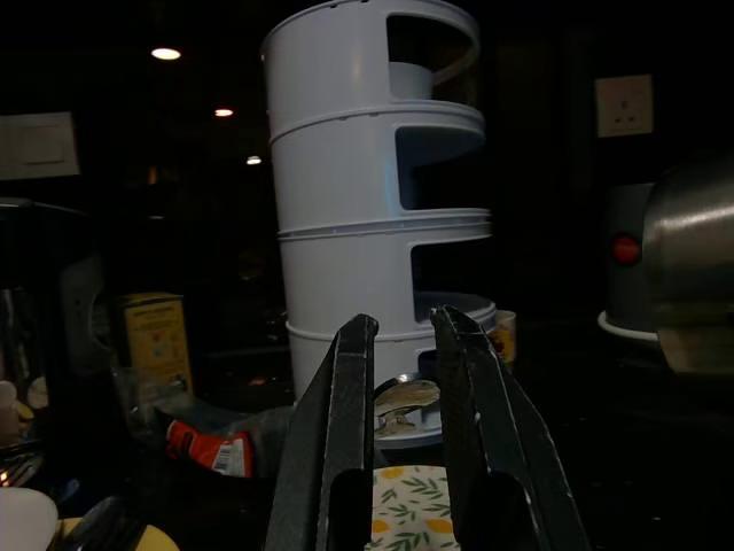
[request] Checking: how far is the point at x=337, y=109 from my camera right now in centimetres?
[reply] In this image, the depth of the point at x=337, y=109 is roughly 42.2 cm.
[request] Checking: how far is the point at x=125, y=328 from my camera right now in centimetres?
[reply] In this image, the depth of the point at x=125, y=328 is roughly 51.5 cm.
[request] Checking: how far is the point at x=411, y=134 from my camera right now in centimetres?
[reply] In this image, the depth of the point at x=411, y=134 is roughly 45.0 cm.
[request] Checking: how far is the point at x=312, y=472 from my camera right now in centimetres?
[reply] In this image, the depth of the point at x=312, y=472 is roughly 6.5 cm.
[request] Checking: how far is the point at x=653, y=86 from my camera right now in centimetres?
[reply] In this image, the depth of the point at x=653, y=86 is roughly 69.9 cm.
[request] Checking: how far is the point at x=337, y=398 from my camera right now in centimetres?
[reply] In this image, the depth of the point at x=337, y=398 is roughly 7.6 cm.
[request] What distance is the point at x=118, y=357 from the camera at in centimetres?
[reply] From the lens, the point at x=118, y=357 is about 50.9 cm away.
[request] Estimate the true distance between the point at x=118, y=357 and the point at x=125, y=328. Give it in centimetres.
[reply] The point at x=118, y=357 and the point at x=125, y=328 sit about 3.2 cm from each other.
